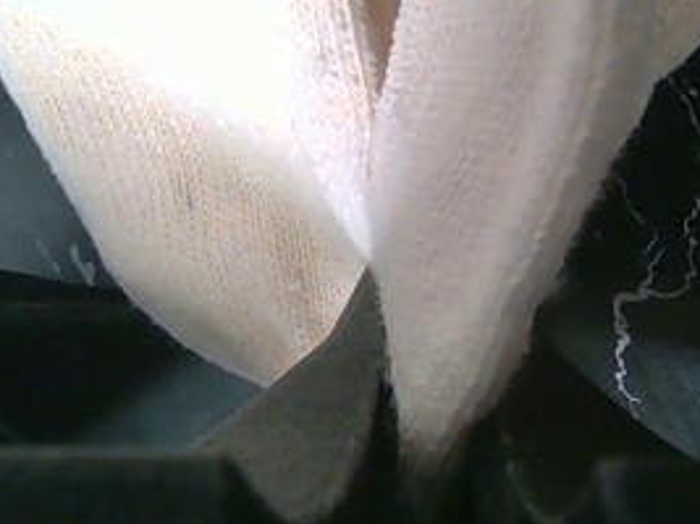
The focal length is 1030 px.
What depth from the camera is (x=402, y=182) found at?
9.8 centimetres

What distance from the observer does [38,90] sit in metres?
0.160

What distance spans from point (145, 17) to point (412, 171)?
6.2cm

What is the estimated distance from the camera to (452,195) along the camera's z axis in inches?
3.63

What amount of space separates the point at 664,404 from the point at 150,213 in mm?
82

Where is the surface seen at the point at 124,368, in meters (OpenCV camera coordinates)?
(-0.041, 0.019, 0.199)

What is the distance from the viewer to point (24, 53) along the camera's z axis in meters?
0.157

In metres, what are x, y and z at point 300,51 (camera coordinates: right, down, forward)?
(-0.006, -0.025, 0.122)

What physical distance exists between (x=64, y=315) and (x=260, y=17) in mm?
91

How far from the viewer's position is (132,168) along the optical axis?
0.160 meters

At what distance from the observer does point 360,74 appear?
114mm

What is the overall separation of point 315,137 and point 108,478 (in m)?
0.099

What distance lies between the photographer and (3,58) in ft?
0.527

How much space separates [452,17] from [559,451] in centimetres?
3.6

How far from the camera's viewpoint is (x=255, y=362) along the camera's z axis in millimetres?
173

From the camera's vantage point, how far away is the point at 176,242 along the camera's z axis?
16.3 centimetres

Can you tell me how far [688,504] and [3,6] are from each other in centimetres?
14.4

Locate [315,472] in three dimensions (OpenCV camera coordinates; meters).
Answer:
(-0.002, 0.015, 0.076)
